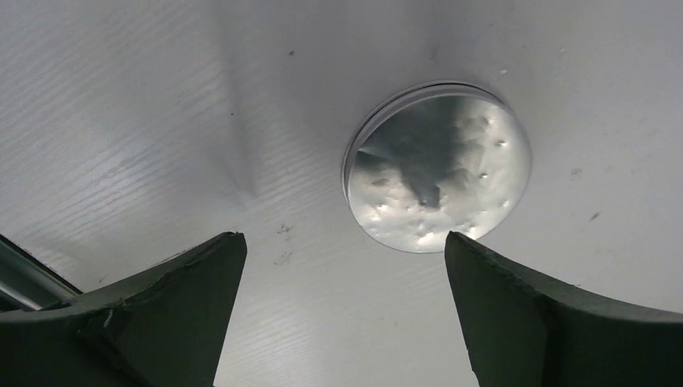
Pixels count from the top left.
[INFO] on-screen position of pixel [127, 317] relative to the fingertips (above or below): below
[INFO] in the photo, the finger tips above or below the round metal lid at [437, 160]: below
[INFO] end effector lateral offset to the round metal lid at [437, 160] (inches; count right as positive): +1.6
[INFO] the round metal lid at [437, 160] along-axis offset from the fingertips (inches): 1.2
